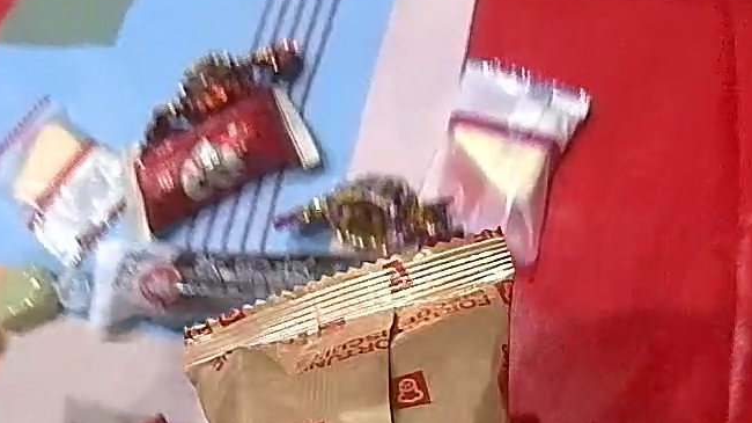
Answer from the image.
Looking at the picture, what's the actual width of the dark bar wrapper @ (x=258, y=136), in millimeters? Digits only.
27
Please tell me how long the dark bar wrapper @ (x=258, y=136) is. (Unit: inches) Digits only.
2.3
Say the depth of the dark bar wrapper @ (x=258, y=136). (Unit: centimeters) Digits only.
22.5
